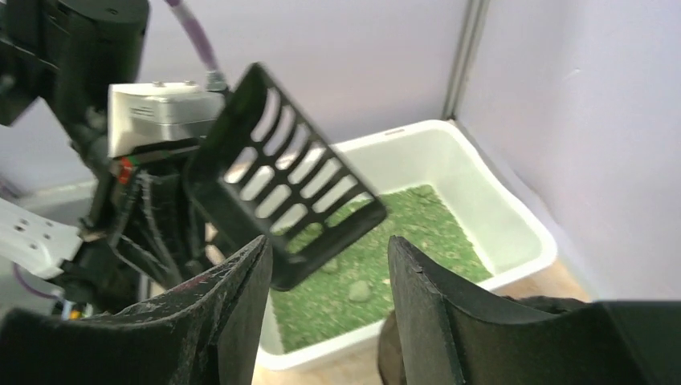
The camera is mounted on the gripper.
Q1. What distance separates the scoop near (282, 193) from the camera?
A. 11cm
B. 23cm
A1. B

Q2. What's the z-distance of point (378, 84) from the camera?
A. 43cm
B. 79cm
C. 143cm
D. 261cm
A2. B

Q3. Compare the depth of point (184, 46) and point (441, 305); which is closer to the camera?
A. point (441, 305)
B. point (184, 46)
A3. A

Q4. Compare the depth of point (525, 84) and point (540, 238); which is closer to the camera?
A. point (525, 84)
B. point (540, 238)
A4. B

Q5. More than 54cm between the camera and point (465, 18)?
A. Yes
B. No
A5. A

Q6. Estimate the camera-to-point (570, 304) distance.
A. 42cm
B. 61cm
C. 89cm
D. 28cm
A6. D

